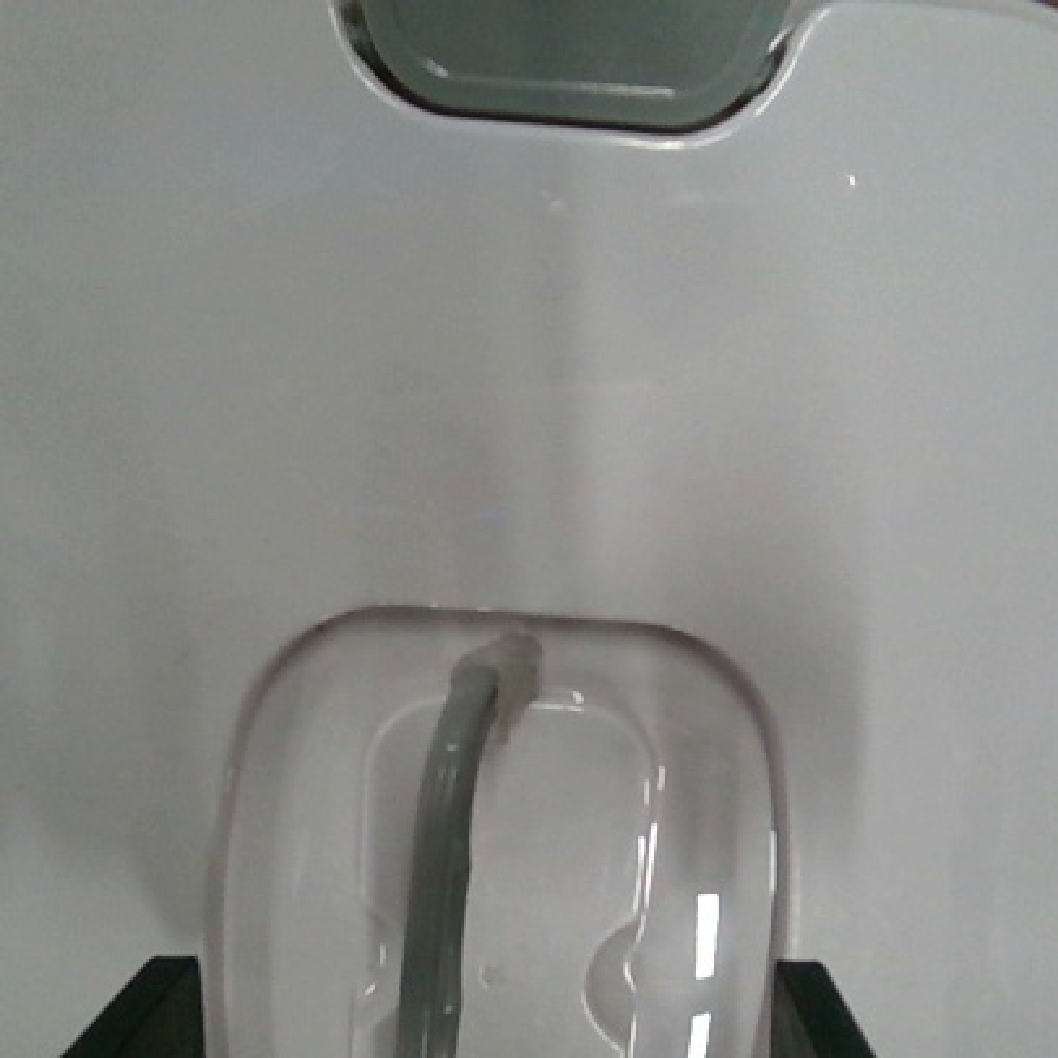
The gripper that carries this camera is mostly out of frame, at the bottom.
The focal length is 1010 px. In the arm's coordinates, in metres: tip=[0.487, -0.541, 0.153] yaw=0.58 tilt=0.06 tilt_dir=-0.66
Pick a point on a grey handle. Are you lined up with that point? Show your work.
Grey handle: at (439, 965)
Going straight down, the gripper lands at: (488, 999)
Error right in the picture ≈ -0.007 m
Error up in the picture ≈ 0.007 m
Picture right, in the arm's axes = (cos(yaw), sin(yaw)) = (cos(0.58), sin(0.58)) = (0.836, 0.548)
Picture up, in the arm's axes = (-sin(yaw), cos(yaw)) = (-0.548, 0.836)
Move = error right × picture right + error up × picture up = -0.007 × (0.836, 0.548) + 0.007 × (-0.548, 0.836) = (-0.010, 0.002) m
Target = tip + move = (0.487, -0.541) + (-0.010, 0.002) = (0.477, -0.539) m
Distance to move = √((-0.010)² + 0.002²) = 0.010 m
Lined up (within 0.02 m)? 0.010 < 0.02, so yes
